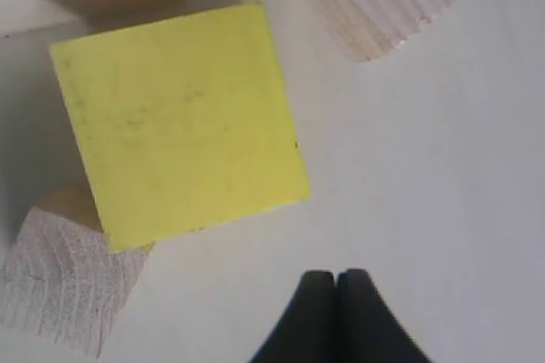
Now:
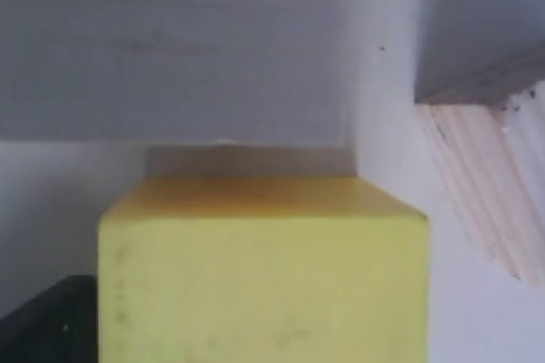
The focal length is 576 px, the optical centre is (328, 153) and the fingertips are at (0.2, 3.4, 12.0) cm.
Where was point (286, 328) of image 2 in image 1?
[188, 91]
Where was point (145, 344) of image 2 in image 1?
[100, 117]
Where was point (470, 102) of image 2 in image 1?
out of view
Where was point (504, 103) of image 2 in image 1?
out of view
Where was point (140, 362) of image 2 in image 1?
[100, 129]
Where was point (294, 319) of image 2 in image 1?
[191, 84]
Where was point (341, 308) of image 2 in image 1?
[220, 72]
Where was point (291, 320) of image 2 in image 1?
[189, 85]
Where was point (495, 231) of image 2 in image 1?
[345, 30]
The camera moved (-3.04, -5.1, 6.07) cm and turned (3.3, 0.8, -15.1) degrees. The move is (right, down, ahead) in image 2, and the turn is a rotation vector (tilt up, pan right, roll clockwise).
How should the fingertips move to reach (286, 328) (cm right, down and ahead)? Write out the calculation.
In image 1: (188, 91)
Lens distortion: small
Corrected for the turn = (188, 91) rotated by (-3.3, -0.8, 15.1) degrees = (197, 89)
Parallax in y = 89 − 328 = -239 px
Pixels from centre = 89 − 153 = -64 px
Depth = (focal length × move down − pixels from centre × move ahead) / parallax = (576 × (-5.1) − (-64) × 6.07) / (-239) = (-2937.6 − (-388.48)) / (-239) = -2549.12 / (-239) = 10.7 cm
Right of the camera = (x − centre x) × depth / focal length = (286 − 328) × 10.7 / 576 = -0.8 cm
Down from the camera = (y − centre y) × depth / focal length = (328 − 153) × 10.7 / 576 = 3.3 cm
From the fingertips = (right, down, depth) − fingertips = (-0.8, 3.3, 10.7) − (0.2, 3.4, 12.0) = (-1.0, -0.1, -1.3) cm
Between the fingers? yes
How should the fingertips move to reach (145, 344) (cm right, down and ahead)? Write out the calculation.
In image 1: (100, 117)
Lens distortion: small
Corrected for the turn = (100, 117) rotated by (-3.3, -0.8, 15.1) degrees = (105, 91)
Parallax in y = 91 − 344 = -253 px
Pixels from centre = 91 − 153 = -62 px
Depth = (focal length × move down − pixels from centre × move ahead) / parallax = (576 × (-5.1) − (-62) × 6.07) / (-253) = (-2937.6 − (-376.34)) / (-253) = -2561.26 / (-253) = 10.1 cm
Right of the camera = (x − centre x) × depth / focal length = (145 − 328) × 10.1 / 576 = -3.2 cm
Down from the camera = (y − centre y) × depth / focal length = (344 − 153) × 10.1 / 576 = 3.3 cm
From the fingertips = (right, down, depth) − fingertips = (-3.2, 3.3, 10.1) − (0.2, 3.4, 12.0) = (-3.4, -0.1, -1.9) cm
Between the fingers? maybe
